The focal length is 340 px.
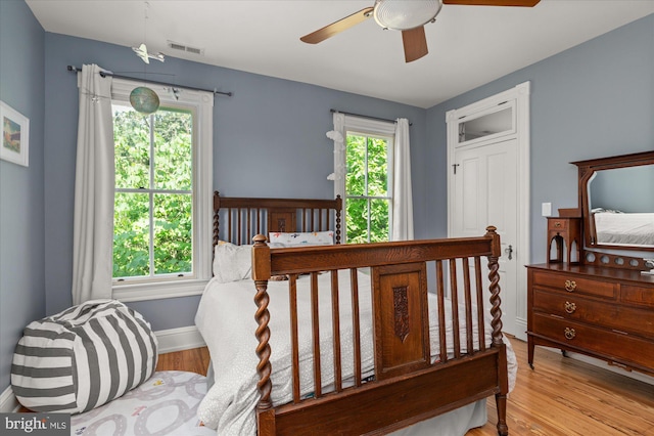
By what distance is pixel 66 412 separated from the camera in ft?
6.75

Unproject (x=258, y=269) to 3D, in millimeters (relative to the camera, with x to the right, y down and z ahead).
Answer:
(-261, 195, 1291)

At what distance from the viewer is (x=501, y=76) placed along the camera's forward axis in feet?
11.9

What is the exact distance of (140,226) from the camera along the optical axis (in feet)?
10.4

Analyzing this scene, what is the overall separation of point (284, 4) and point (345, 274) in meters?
2.19

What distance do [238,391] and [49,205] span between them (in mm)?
2505

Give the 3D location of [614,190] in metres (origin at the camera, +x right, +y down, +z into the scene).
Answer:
(2.32, -0.22, 2.76)

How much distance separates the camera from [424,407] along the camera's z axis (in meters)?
1.66

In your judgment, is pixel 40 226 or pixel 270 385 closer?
pixel 270 385

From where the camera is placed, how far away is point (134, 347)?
239 centimetres

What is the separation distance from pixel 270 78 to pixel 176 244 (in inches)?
77.4

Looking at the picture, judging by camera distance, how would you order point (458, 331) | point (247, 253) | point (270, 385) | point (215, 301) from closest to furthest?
point (270, 385)
point (458, 331)
point (215, 301)
point (247, 253)

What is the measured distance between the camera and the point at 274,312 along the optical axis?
1.94m

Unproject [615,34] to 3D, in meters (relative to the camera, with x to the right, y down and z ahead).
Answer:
(2.33, -1.48, 2.76)

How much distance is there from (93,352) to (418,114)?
14.2 ft

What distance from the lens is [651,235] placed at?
254cm

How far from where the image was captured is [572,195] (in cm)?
305

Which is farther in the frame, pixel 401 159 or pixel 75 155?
pixel 401 159

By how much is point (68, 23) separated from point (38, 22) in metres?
0.22

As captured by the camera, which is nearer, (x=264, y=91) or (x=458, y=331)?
(x=458, y=331)

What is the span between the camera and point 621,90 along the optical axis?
2.73 meters

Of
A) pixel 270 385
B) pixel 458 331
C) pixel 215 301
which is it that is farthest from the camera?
pixel 215 301

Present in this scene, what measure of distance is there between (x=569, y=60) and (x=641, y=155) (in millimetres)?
1089
